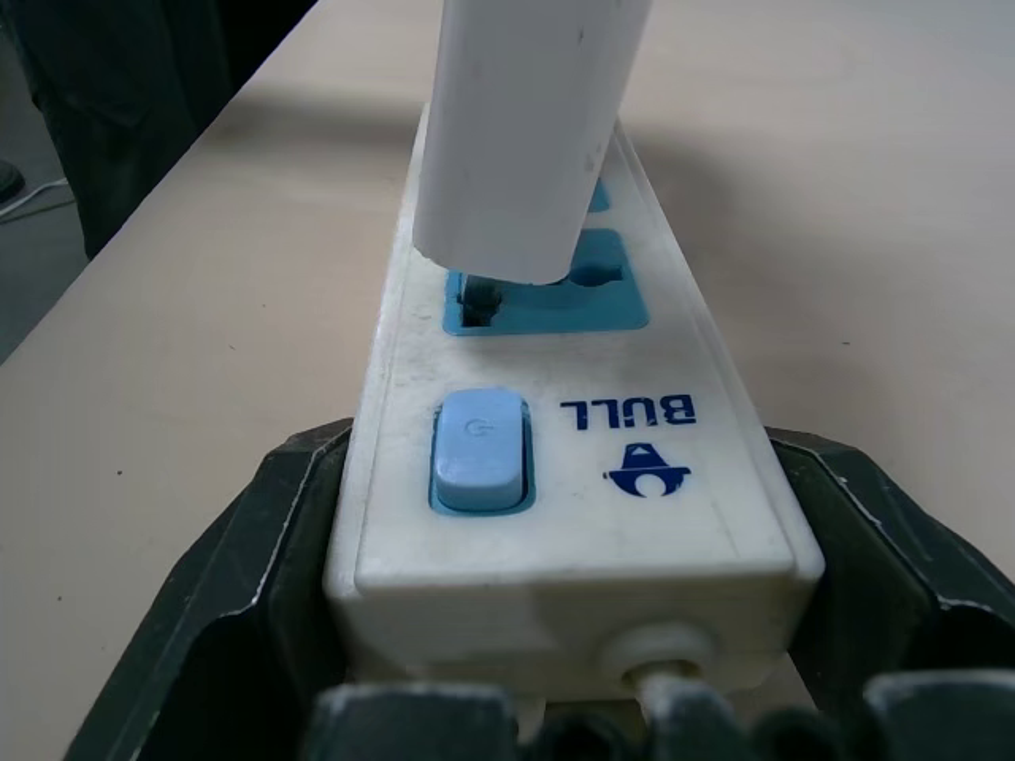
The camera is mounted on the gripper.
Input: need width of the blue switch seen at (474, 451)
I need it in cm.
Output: 1.2 centimetres
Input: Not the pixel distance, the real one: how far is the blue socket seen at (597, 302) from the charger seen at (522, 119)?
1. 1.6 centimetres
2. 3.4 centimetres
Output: 2
